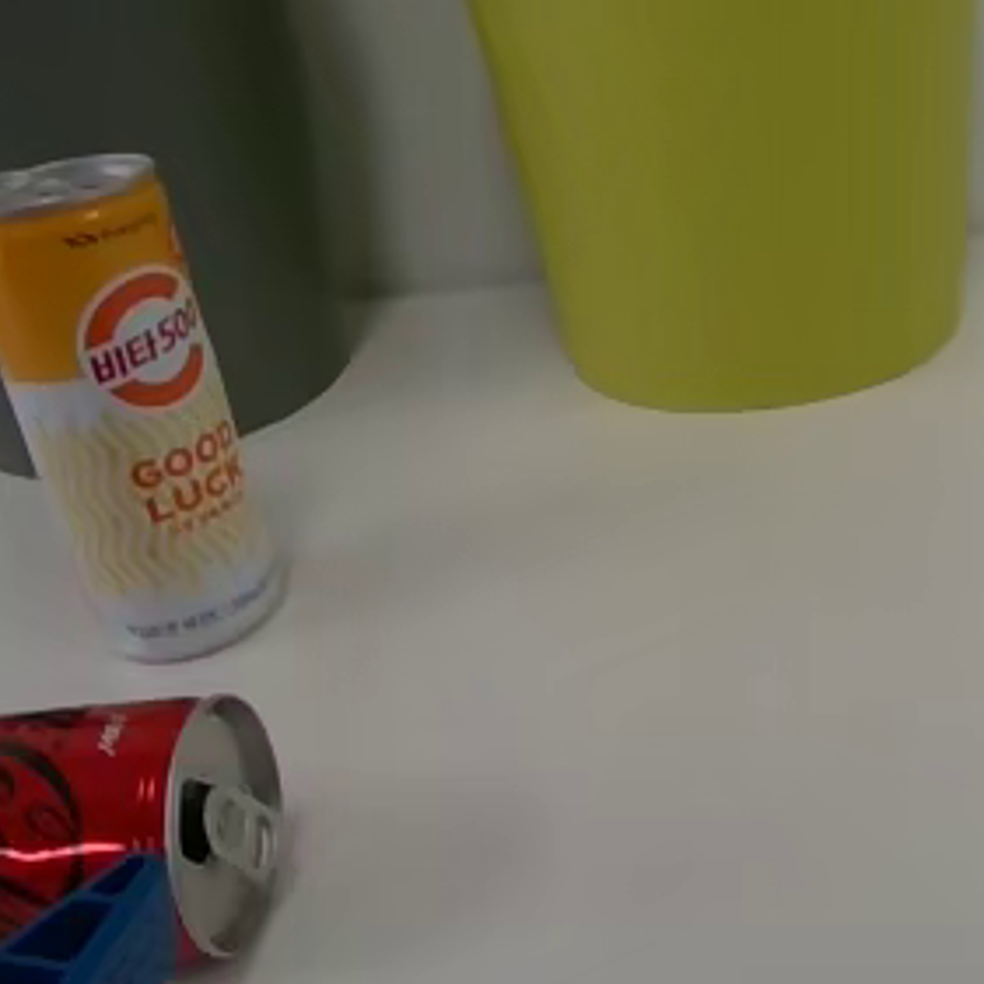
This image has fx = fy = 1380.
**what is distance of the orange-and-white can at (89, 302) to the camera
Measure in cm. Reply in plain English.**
The range from the camera to the orange-and-white can at (89, 302) is 34.3 cm.

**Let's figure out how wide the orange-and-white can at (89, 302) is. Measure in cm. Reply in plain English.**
Edge to edge, the orange-and-white can at (89, 302) spans 5.2 cm.

